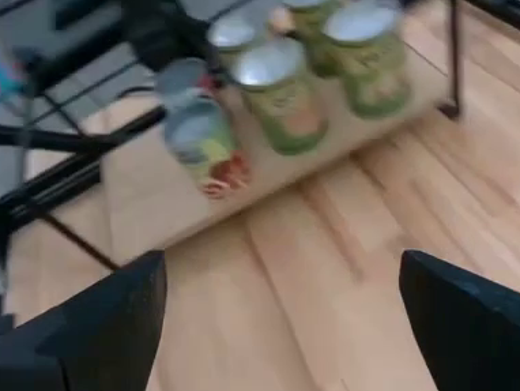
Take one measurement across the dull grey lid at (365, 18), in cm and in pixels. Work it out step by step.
Real span ≈ 6.8 cm
Endpoints: (330, 36), (398, 2)
Span in pixels = √((398 - 330)² + (36 - 2)²) = 76 px
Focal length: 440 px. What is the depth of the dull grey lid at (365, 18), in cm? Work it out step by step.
Distance from the camera = focal length · real span / span in pixels = 440 · 6.8 / 76 = 39.4 cm
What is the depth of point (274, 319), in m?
0.417
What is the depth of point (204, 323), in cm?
44.3
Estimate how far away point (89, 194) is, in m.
0.649
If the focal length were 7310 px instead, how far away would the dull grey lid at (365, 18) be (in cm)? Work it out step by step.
Distance from the camera = focal length · real span / span in pixels = 7310 · 6.8 / 76 = 654.1 cm
